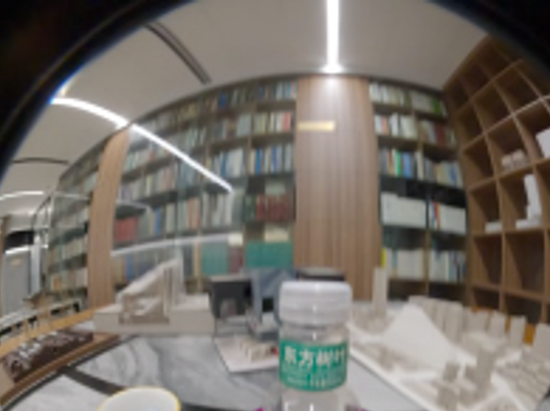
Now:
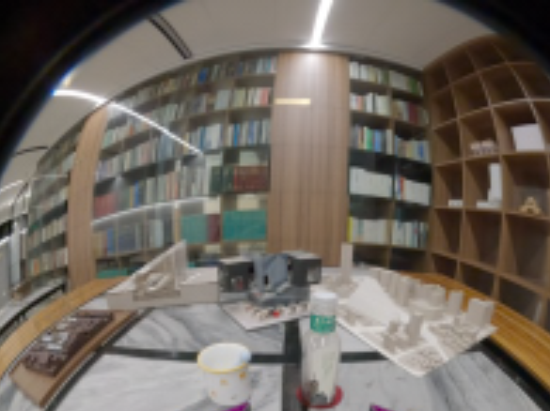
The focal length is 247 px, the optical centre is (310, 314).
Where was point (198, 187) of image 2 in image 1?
[220, 215]
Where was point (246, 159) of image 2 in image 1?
[271, 187]
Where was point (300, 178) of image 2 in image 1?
[328, 207]
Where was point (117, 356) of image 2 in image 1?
[72, 380]
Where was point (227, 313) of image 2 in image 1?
[216, 349]
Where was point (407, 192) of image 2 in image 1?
[442, 220]
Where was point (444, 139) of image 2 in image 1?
[473, 159]
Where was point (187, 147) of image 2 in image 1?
[209, 174]
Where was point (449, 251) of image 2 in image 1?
[491, 283]
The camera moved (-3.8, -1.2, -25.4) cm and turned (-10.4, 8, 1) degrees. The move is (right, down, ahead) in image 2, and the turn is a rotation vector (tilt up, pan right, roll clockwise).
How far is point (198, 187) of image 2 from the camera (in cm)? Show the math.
Same point in image 1: (220, 215)
Lens distortion: too large to triangulate
Depth ≈ 199.8 cm
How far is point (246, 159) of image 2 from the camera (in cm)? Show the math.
Same point in image 1: (271, 187)
Lens distortion: too large to triangulate
Depth ≈ 199.1 cm
